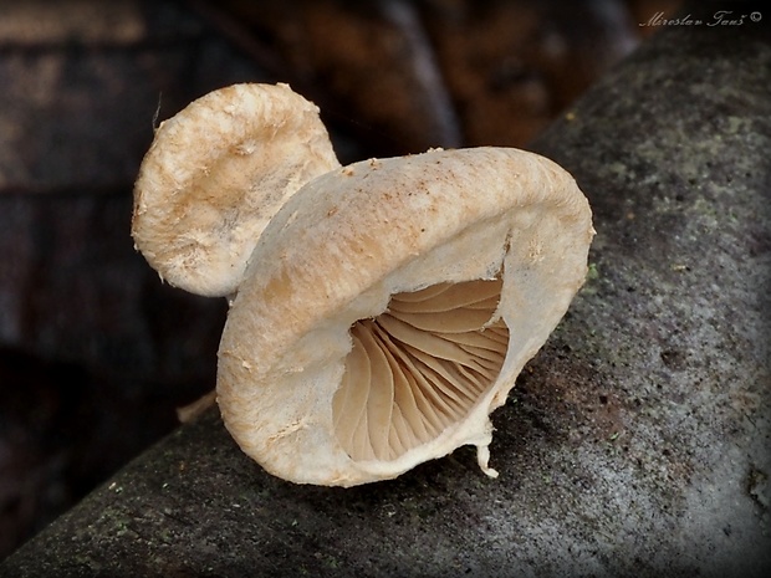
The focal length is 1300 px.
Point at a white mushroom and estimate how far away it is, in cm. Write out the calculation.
Location: (397, 308)
Opposite edges: (233, 435), (568, 174)
Size in the image = √((568 − 233)² + (435 − 174)²) = 425 px
Actual size ≈ 1.5 cm
Depth = focal length × actual size / size in the image = 1300 × 1.5 / 425 = 4.6 cm
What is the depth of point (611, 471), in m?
0.049
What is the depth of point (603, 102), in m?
0.063
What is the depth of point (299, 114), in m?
0.049
